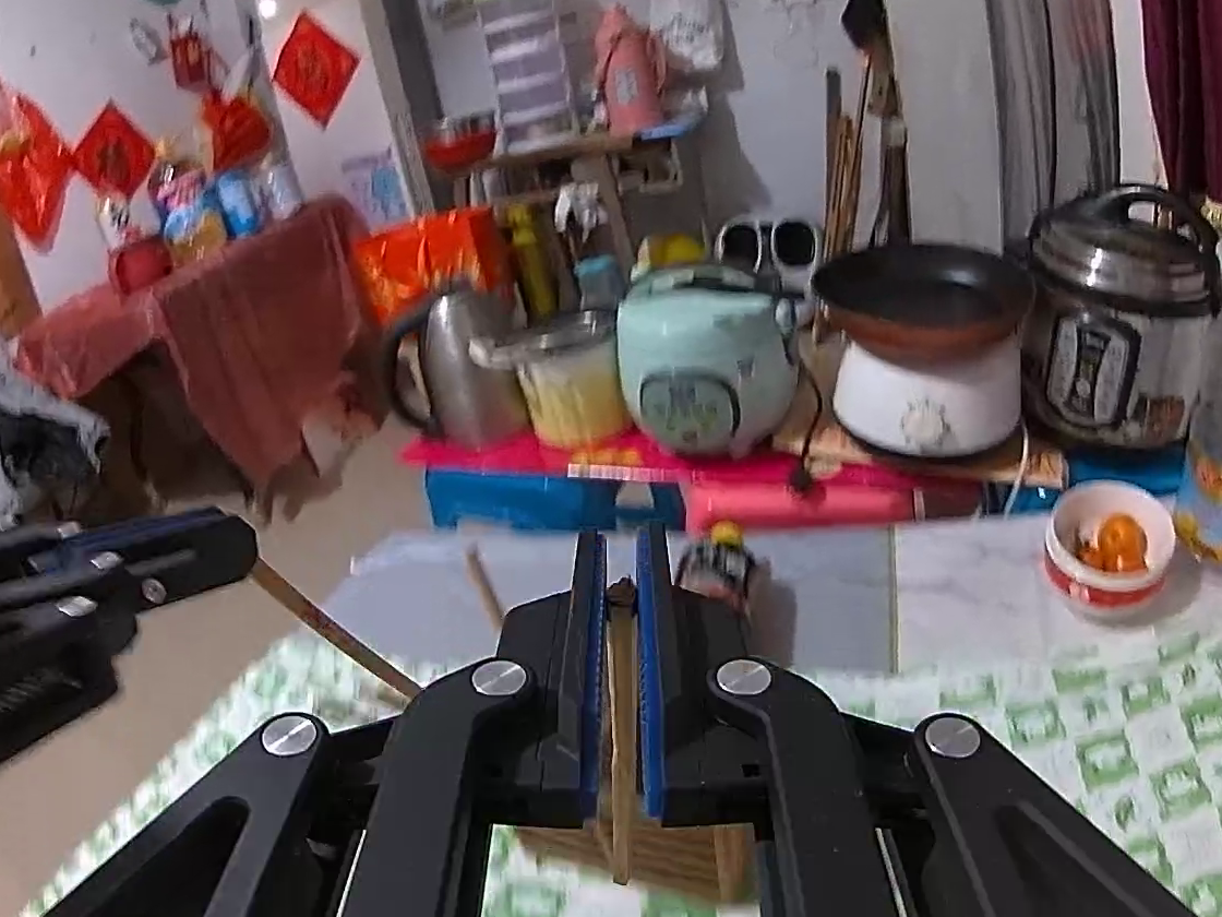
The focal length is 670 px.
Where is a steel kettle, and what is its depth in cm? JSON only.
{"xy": [472, 403], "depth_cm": 91.9}
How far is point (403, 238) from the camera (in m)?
1.863
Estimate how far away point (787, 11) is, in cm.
184.2
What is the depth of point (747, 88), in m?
2.011
